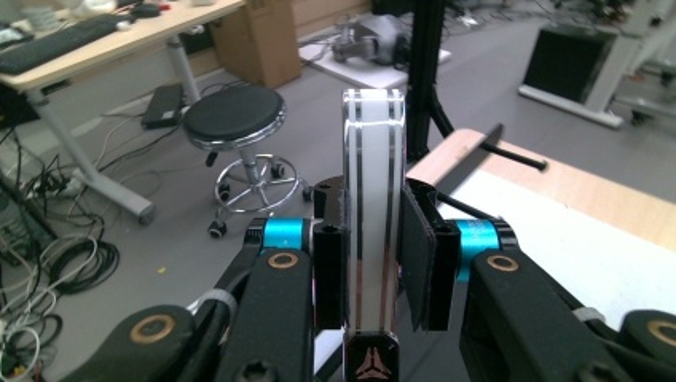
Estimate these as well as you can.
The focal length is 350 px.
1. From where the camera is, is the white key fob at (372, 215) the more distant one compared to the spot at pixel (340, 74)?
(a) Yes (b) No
(b)
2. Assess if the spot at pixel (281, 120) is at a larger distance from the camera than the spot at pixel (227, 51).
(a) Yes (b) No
(b)
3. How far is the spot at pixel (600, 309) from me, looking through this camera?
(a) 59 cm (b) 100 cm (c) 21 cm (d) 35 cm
(d)
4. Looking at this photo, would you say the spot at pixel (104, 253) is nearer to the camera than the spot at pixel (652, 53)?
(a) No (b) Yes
(b)
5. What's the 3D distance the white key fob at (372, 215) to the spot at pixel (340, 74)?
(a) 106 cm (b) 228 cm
(b)
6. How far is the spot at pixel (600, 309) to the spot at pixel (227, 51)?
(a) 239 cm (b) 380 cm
(a)
